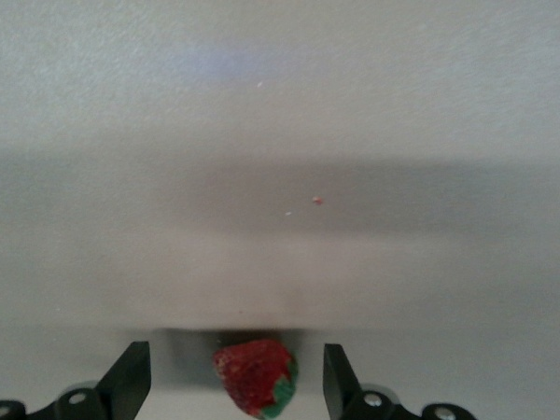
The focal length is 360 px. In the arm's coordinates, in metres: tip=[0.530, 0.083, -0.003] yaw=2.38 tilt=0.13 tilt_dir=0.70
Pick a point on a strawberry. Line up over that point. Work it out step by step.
Strawberry: at (256, 371)
Spot straight below the gripper: (239, 356)
Gap right in the picture ≈ 0.008 m
Gap up in the picture ≈ 0.005 m, ignoring height (the point only appears below the landing spot because of the viewpoint)
Picture right, in the arm's axes = (cos(yaw), sin(yaw)) = (cos(2.38), sin(2.38)) = (-0.724, 0.690)
Picture up, in the arm's axes = (-sin(yaw), cos(yaw)) = (-0.690, -0.724)
Move = gap right × picture right + gap up × picture up = 0.008 × (-0.724, 0.690) + 0.005 × (-0.690, -0.724) = (-0.009, 0.002) m
New position = tip + move = (0.530, 0.083) + (-0.009, 0.002) = (0.521, 0.085) m
Length of the move = √((-0.009)² + 0.002²) = 0.009 m
Already lined up (within 0.02 m)? 0.009 < 0.02, so yes
